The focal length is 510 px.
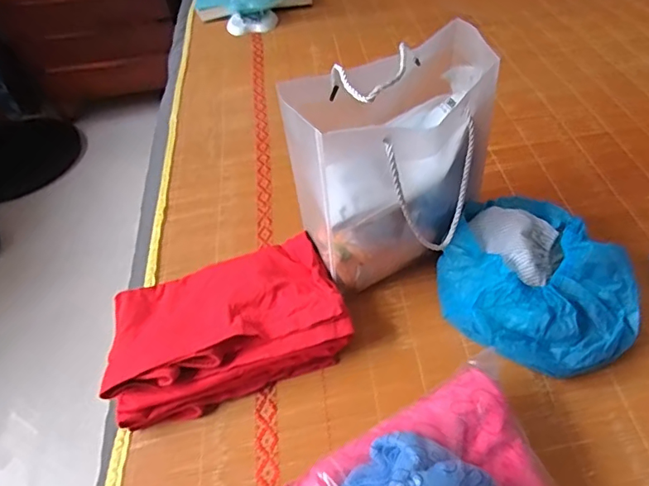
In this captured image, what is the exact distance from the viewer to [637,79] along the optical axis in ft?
2.78

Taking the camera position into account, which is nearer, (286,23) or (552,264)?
(552,264)

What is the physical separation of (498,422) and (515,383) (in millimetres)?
103

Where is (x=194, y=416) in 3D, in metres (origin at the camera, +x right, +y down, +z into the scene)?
(-0.131, 0.176, 0.529)

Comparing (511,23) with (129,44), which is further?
(129,44)

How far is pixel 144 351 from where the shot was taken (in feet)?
1.74

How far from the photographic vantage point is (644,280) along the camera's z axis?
567 mm

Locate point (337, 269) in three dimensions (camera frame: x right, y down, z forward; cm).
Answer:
(1.5, 3.0, 56.1)

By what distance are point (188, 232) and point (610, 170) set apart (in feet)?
1.97

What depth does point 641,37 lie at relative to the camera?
953 millimetres

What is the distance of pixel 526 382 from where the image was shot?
1.633 ft

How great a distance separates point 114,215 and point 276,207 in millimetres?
1086

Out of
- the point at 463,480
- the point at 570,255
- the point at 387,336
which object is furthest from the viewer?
the point at 387,336

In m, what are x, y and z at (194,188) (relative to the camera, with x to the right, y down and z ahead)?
(-0.195, -0.083, 0.787)

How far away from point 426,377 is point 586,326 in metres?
0.17

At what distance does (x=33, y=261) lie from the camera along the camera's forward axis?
59.57 inches

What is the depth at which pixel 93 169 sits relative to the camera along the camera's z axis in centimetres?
167.3

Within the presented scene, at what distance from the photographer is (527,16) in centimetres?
107.0

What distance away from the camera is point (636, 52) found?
36.12 inches

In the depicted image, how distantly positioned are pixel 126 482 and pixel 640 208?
674mm

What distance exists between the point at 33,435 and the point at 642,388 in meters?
2.06

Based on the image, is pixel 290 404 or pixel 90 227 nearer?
pixel 290 404

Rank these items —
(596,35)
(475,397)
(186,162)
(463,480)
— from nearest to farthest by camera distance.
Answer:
(463,480), (475,397), (186,162), (596,35)
